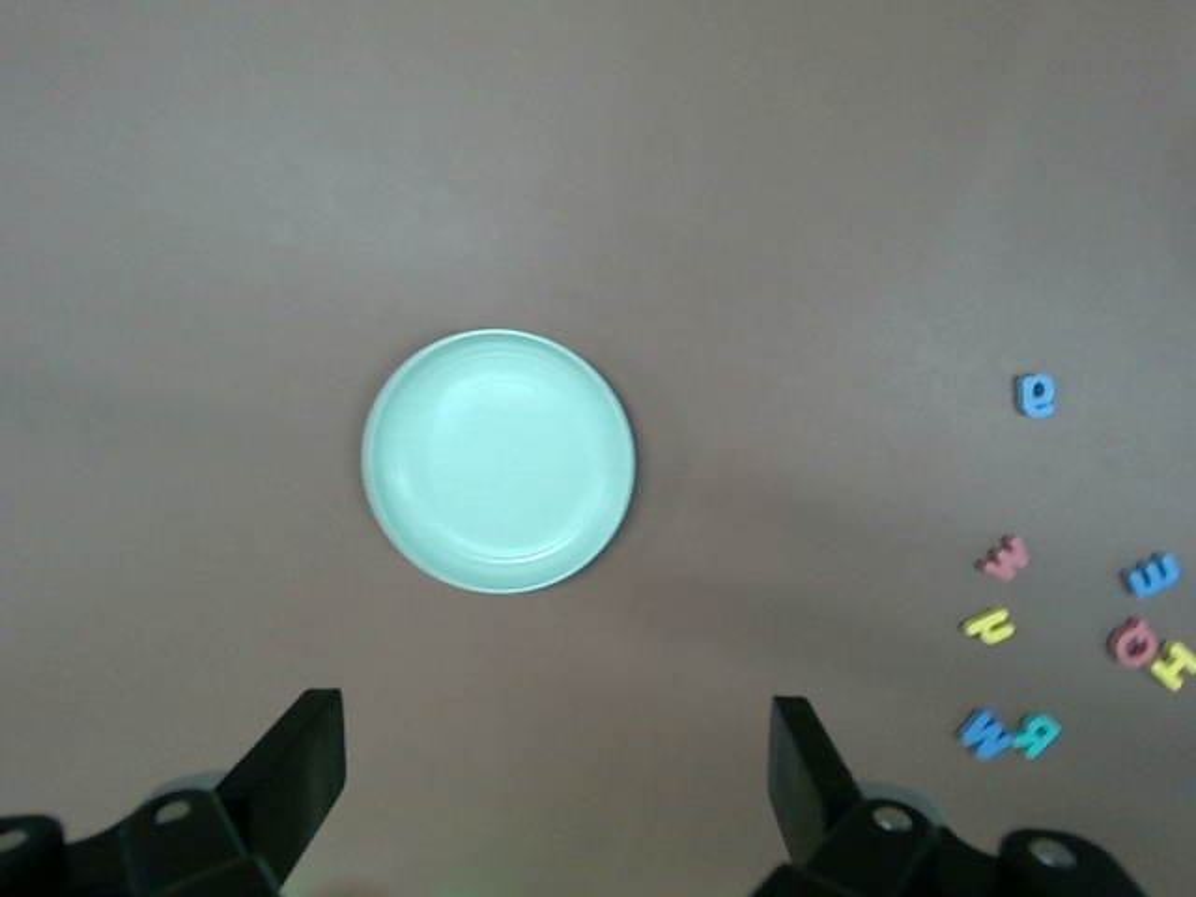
Question: What would you say the width of the green plate is? Use centimeters. Number only.
Answer: 20

Question: In this picture, how far from the camera is the green plate? Use centimeters. Number only.
Answer: 55

